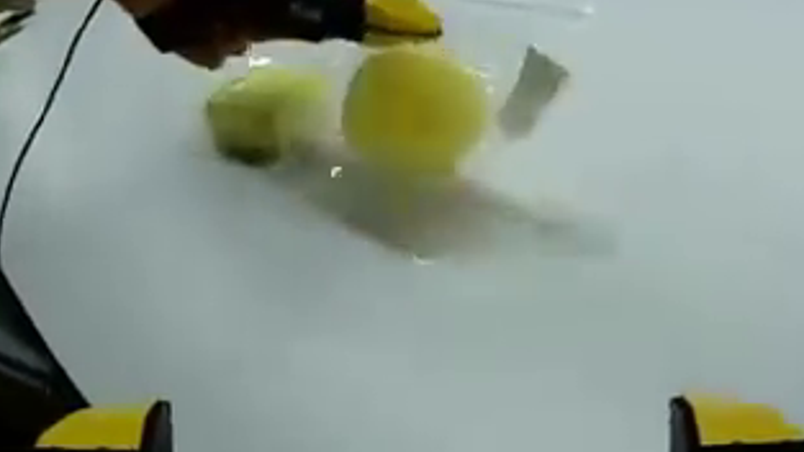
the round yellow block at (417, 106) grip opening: 88mm
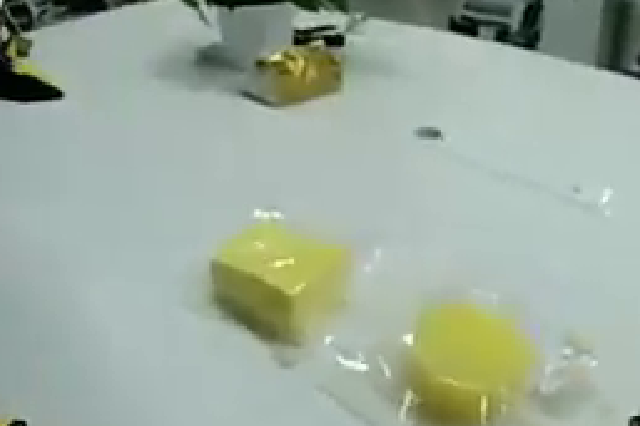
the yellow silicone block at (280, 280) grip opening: 100mm
